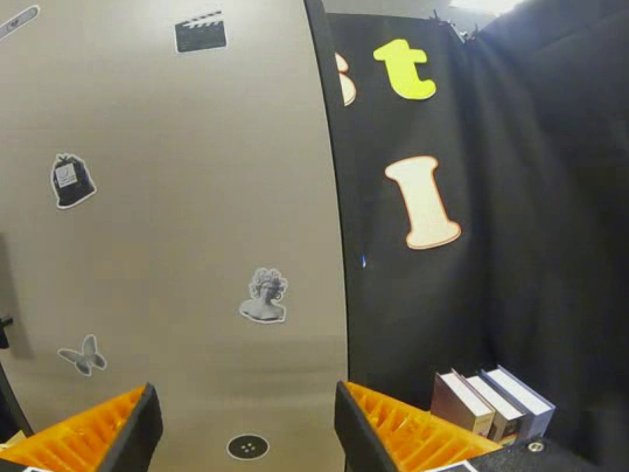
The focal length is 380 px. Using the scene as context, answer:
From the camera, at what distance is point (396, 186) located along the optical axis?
3.135 feet

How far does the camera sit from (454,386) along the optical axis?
1.536ft

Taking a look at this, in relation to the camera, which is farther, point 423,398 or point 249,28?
point 423,398

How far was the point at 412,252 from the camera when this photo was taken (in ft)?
3.031

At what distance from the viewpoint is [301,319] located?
309 mm

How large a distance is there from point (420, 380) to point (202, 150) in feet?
2.792

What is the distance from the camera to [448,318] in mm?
899

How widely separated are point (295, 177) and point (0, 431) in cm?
95.8

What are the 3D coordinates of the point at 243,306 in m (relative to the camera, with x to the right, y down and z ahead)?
(-0.057, 0.067, 0.299)

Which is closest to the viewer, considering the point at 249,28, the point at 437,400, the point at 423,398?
the point at 249,28

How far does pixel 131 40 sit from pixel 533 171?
3.117 feet

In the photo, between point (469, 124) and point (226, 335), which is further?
point (469, 124)

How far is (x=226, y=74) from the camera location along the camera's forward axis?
27.5cm

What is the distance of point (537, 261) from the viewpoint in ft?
2.737

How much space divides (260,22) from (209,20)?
0.045 metres

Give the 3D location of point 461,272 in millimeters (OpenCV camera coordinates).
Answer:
(388, 109, 921)

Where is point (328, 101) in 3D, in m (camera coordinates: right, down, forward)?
(0.015, -0.126, 0.292)

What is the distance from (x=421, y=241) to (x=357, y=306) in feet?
2.169

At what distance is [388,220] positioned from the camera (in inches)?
36.84

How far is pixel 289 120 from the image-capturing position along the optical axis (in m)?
0.289

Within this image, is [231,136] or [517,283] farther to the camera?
[517,283]

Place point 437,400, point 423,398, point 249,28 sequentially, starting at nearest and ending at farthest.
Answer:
point 249,28
point 437,400
point 423,398

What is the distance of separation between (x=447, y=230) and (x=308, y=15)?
0.773 meters
